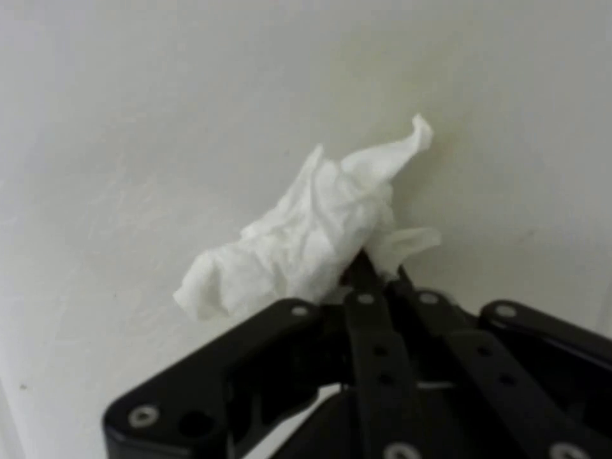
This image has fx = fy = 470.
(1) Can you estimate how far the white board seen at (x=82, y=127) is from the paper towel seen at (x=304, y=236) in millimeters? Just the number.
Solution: 77
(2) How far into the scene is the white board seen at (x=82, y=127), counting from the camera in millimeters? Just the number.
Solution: 142
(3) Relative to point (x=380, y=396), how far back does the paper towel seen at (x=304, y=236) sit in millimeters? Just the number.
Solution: 68
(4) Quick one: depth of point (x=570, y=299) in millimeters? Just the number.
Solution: 198
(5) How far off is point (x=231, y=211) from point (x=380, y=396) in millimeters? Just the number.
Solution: 93
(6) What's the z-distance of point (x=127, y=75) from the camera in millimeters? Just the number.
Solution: 138
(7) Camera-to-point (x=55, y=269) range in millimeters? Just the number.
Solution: 160
